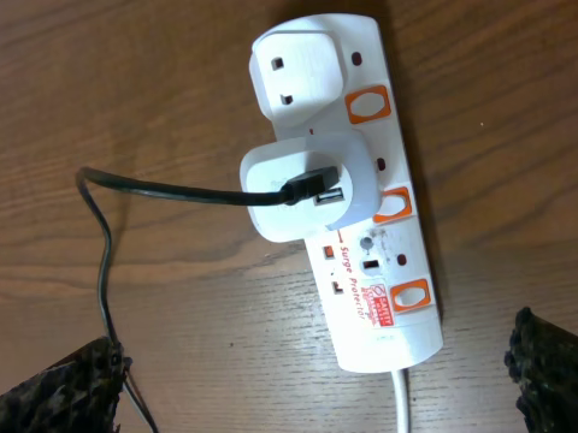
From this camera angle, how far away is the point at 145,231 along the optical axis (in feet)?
0.973

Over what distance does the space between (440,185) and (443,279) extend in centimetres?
5.9

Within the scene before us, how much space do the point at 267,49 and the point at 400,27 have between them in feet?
0.239

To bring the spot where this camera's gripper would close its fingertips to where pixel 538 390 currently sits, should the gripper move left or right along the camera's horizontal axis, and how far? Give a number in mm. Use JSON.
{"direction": "right", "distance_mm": 45}

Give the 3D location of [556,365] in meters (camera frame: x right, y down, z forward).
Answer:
(0.050, 0.028, 0.071)

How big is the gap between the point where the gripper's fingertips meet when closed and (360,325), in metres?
0.145

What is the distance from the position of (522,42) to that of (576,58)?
27 millimetres

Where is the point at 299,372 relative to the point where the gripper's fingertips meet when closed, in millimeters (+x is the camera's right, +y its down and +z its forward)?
(5, 81, 194)

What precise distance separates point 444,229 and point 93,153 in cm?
25.1

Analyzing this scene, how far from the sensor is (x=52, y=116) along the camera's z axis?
0.294 metres

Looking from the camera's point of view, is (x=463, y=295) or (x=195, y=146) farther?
(x=195, y=146)

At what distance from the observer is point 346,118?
201 mm

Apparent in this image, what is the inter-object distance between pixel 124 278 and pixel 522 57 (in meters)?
0.308

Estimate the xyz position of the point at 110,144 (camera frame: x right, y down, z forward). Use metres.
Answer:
(-0.129, -0.052, 0.285)

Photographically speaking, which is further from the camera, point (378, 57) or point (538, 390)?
point (378, 57)

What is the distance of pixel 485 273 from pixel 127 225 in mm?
252

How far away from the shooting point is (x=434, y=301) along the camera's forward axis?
225 mm

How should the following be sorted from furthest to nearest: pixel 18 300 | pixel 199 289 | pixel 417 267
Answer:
1. pixel 18 300
2. pixel 199 289
3. pixel 417 267

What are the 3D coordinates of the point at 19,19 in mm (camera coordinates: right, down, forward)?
(-191, -140, 279)

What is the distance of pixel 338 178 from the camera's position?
0.572 ft

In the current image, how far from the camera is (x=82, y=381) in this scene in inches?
3.30

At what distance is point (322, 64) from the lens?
0.640ft

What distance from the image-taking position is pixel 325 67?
19.5 centimetres

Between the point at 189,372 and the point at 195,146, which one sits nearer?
the point at 195,146

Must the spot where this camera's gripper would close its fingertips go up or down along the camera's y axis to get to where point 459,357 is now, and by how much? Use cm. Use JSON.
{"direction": "down", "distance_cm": 5.6}

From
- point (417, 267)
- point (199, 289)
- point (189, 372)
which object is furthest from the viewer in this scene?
point (189, 372)

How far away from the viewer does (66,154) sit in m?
0.299
